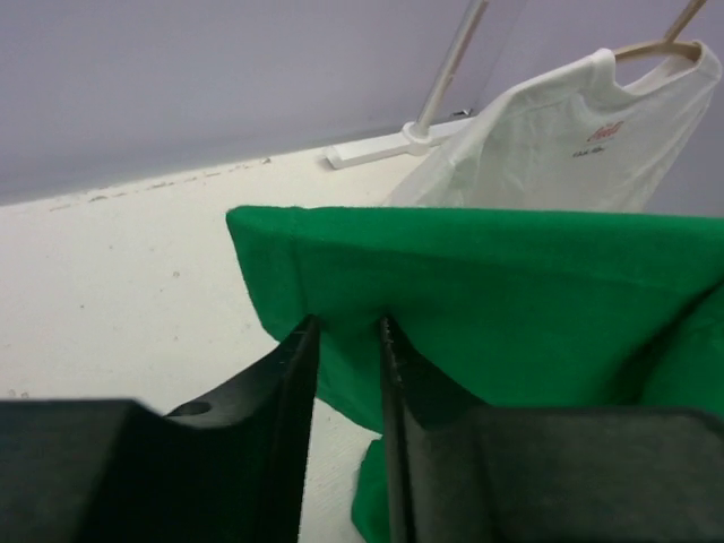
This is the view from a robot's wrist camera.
distant one of the spot at pixel (179,210), the spot at pixel (631,18): The spot at pixel (631,18)
far object the spot at pixel (177,333) vs the spot at pixel (694,87): The spot at pixel (694,87)
closest between the spot at pixel (164,66) and the spot at pixel (386,145): The spot at pixel (164,66)
the spot at pixel (391,37) distance to camera: 26in
